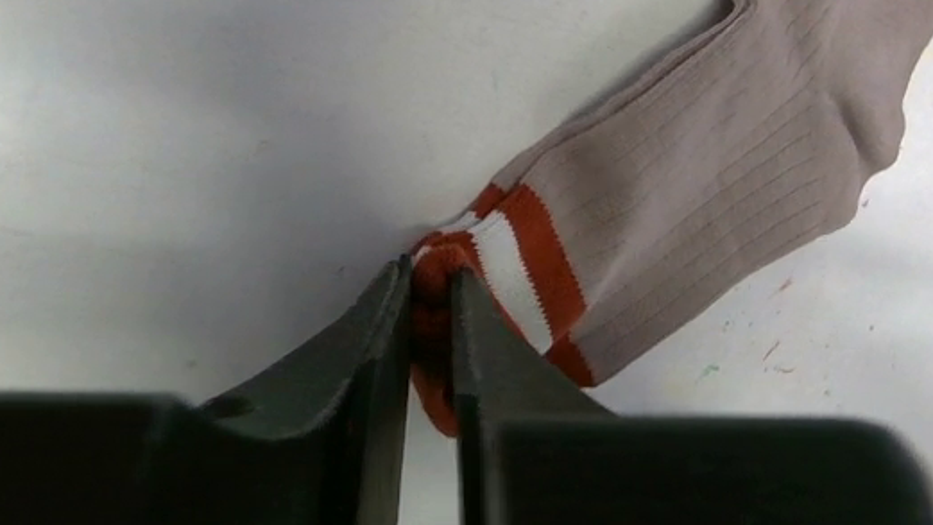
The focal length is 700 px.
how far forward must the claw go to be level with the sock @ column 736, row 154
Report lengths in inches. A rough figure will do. 2 inches along the approach axis.
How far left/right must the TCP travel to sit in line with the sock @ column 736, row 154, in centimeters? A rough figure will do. 8 centimeters to the right, roughly.
